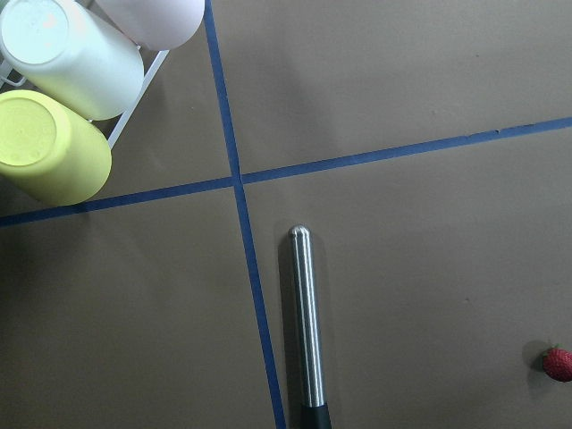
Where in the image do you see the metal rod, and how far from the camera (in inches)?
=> (x=308, y=326), 15.8 in
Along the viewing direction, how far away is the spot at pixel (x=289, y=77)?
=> 16.3 in.
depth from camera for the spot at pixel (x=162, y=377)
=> 16.4 in.
